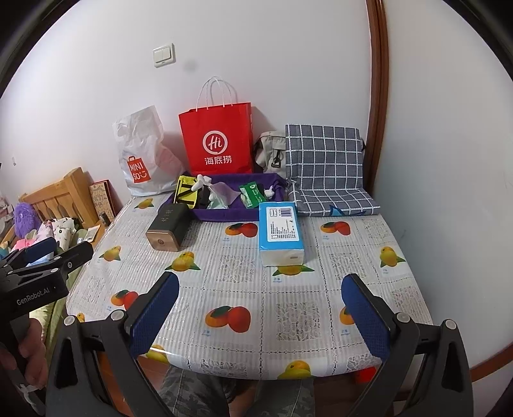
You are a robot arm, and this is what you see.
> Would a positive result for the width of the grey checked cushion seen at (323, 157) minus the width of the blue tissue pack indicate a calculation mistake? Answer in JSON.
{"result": "no"}
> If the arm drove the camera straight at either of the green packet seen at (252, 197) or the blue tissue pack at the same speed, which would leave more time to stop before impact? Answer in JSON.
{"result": "the green packet"}
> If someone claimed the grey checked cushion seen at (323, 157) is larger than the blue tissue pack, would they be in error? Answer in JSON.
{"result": "no"}
